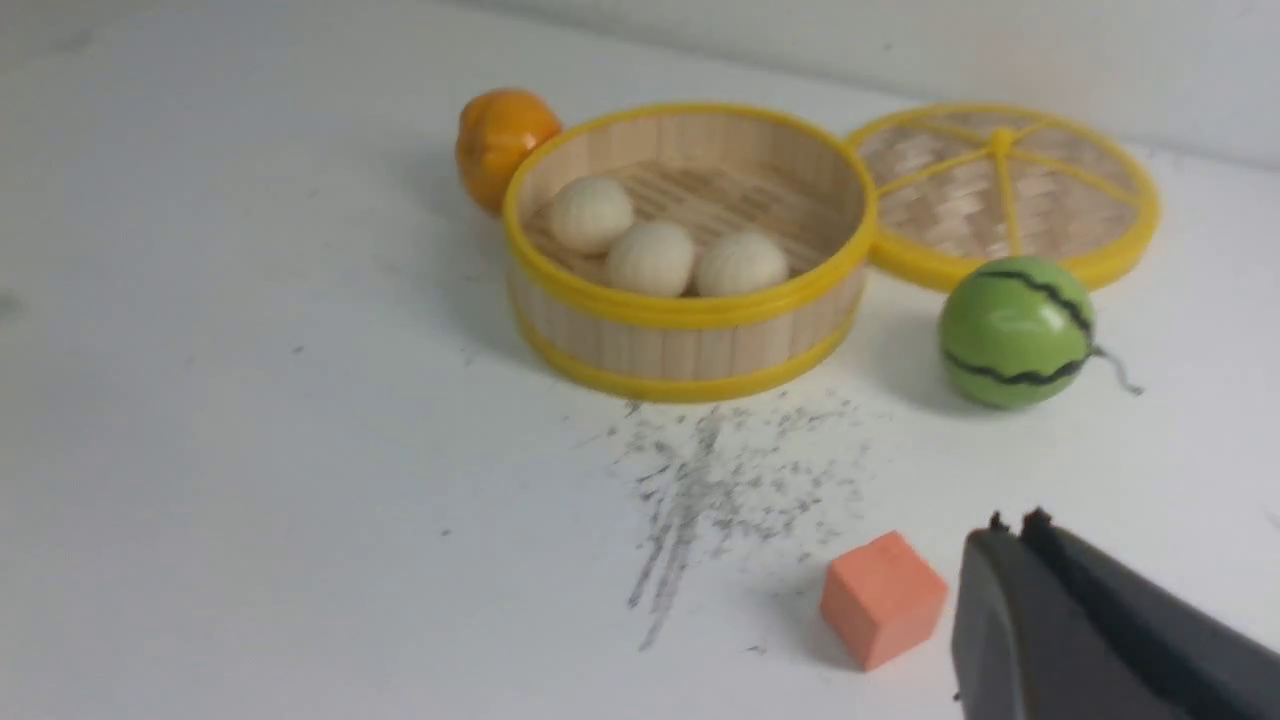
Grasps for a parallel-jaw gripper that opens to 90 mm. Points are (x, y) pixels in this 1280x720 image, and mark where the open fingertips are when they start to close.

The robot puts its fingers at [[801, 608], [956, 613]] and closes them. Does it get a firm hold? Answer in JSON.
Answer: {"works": true}

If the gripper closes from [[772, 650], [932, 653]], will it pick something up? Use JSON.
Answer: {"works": false, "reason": "slips"}

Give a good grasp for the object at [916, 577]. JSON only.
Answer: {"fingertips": [[777, 609], [983, 618]]}

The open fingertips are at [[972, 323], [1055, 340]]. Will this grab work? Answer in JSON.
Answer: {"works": false, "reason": "too_narrow"}

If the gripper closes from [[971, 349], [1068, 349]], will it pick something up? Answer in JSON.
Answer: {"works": false, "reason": "too_narrow"}

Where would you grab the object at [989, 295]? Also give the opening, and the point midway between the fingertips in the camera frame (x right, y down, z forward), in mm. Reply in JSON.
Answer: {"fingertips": [[923, 316], [1109, 355]], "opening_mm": 90, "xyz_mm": [180, -21, 462]}

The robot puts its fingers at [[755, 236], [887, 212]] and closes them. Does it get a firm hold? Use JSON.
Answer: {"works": true}

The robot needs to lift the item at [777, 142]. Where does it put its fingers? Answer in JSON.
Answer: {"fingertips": [[500, 257], [644, 245]]}

